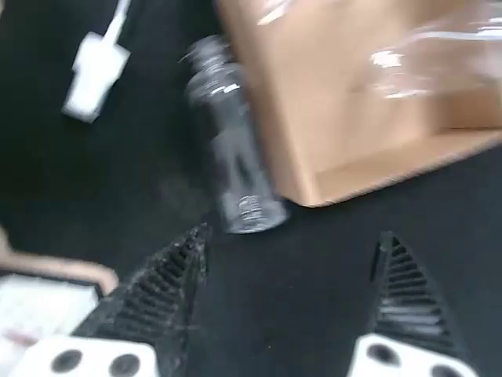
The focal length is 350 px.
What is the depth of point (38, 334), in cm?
21.2
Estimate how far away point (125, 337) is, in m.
0.084
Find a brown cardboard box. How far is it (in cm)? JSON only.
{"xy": [340, 141], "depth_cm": 24.3}
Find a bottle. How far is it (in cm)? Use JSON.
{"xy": [249, 207], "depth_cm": 20.3}
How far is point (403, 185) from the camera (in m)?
0.265
